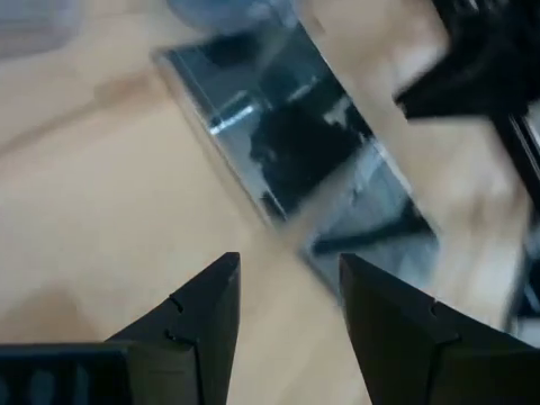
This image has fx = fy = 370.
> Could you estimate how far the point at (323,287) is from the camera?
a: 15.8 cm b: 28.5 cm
b
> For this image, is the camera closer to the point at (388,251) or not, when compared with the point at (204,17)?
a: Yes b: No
b
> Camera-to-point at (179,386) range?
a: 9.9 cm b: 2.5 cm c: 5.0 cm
c
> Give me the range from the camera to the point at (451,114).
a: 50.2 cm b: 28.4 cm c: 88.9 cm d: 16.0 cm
b
